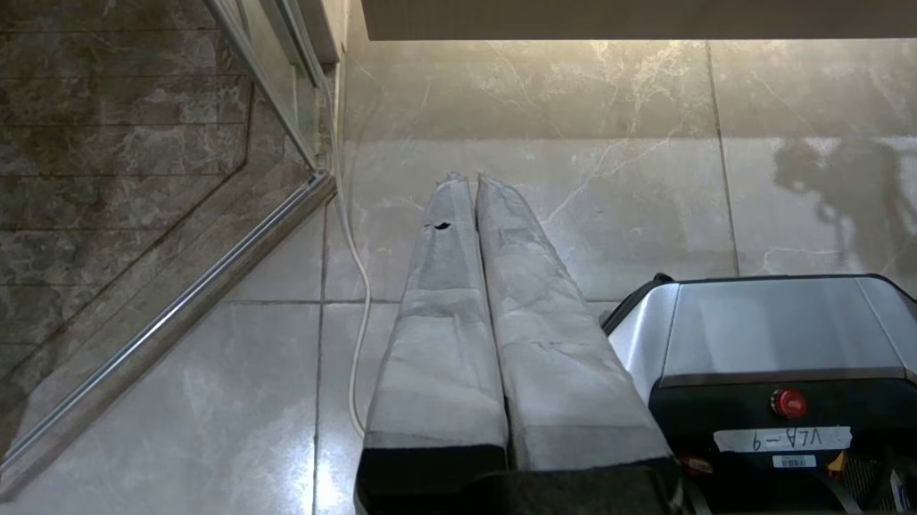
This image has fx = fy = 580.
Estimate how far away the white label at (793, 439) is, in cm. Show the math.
Actual size ≈ 12.5 cm
Opposite edges: (716, 442), (851, 437)
Size in the image = √((851 − 716)² + (442 − 437)²) = 135 px
Distance from the camera = focal length × actual size ÷ size in the image = 580 × 12.5 ÷ 135 = 53.7 cm
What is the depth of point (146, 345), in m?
0.762
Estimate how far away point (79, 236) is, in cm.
81.1
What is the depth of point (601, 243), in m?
0.825
